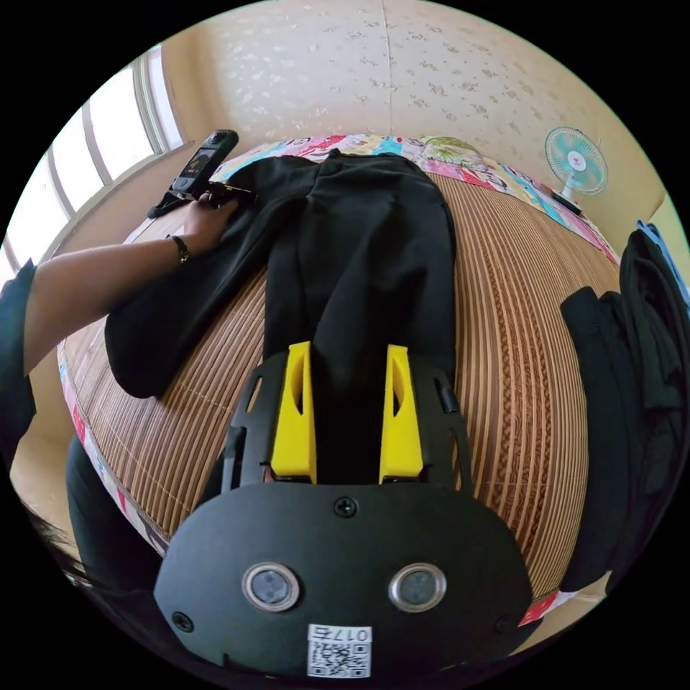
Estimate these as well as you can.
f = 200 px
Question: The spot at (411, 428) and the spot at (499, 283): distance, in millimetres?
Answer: approximately 217 mm

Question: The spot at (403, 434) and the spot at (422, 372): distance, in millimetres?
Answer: approximately 36 mm

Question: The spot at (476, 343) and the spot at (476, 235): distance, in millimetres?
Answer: approximately 200 mm

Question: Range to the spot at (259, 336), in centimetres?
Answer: approximately 16.2 cm

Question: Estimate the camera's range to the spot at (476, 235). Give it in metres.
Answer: approximately 0.230 m

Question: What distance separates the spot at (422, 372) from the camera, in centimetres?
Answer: approximately 9.4 cm

